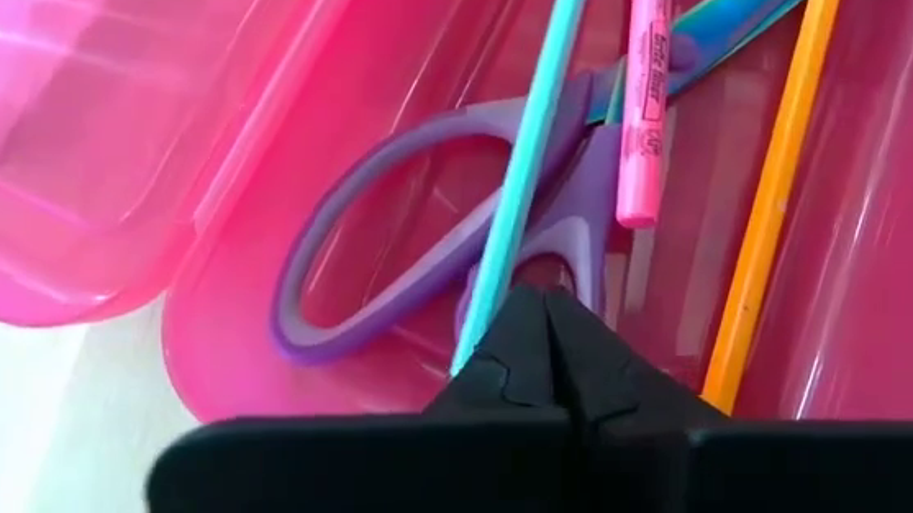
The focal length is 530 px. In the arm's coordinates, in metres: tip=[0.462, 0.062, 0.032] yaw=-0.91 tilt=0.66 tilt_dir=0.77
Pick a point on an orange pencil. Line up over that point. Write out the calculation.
Orange pencil: pixel (785, 154)
Going straight down, the gripper lands at: (550, 326)
Offset right in the picture ≈ 0.054 m
Offset up in the picture ≈ 0.035 m
Picture right, in the arm's axes = (cos(yaw), sin(yaw)) = (cos(-0.91), sin(-0.91)) = (0.614, -0.790)
Picture up, in the arm's axes = (-sin(yaw), cos(yaw)) = (0.790, 0.614)
Move = offset right × picture right + offset up × picture up = 0.054 × (0.614, -0.790) + 0.035 × (0.790, 0.614) = (0.061, -0.021) m
Target = tip + move = (0.462, 0.062) + (0.061, -0.021) = (0.523, 0.041) m
Length of the move = √(0.061² + (-0.021)²) = 0.065 m
Lined up before the move (within 0.02 m)? 0.065 ≥ 0.02, so no
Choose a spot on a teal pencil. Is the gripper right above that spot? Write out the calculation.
Teal pencil: pixel (531, 138)
Going straight down, the gripper lands at: (550, 326)
Offset right in the picture ≈ -0.003 m
Offset up in the picture ≈ 0.035 m
Picture right, in the arm's axes = (cos(yaw), sin(yaw)) = (cos(-0.91), sin(-0.91)) = (0.614, -0.790)
Picture up, in the arm's axes = (-sin(yaw), cos(yaw)) = (0.790, 0.614)
Move = offset right × picture right + offset up × picture up = -0.003 × (0.614, -0.790) + 0.035 × (0.790, 0.614) = (0.026, 0.024) m
Target = tip + move = (0.462, 0.062) + (0.026, 0.024) = (0.488, 0.086) m
Length of the move = √(0.026² + 0.024²) = 0.035 m
Lined up (within 0.02 m)? 0.035 ≥ 0.02, so no
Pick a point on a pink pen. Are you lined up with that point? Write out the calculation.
Pink pen: pixel (645, 72)
Going straight down, the gripper lands at: (550, 326)
Offset right in the picture ≈ 0.023 m
Offset up in the picture ≈ 0.052 m
Picture right, in the arm's axes = (cos(yaw), sin(yaw)) = (cos(-0.91), sin(-0.91)) = (0.614, -0.790)
Picture up, in the arm's axes = (-sin(yaw), cos(yaw)) = (0.790, 0.614)
Move = offset right × picture right + offset up × picture up = 0.023 × (0.614, -0.790) + 0.052 × (0.790, 0.614) = (0.055, 0.014) m
Target = tip + move = (0.462, 0.062) + (0.055, 0.014) = (0.517, 0.076) m
Length of the move = √(0.055² + 0.014²) = 0.057 m
Lined up (within 0.02 m)? 0.057 ≥ 0.02, so no
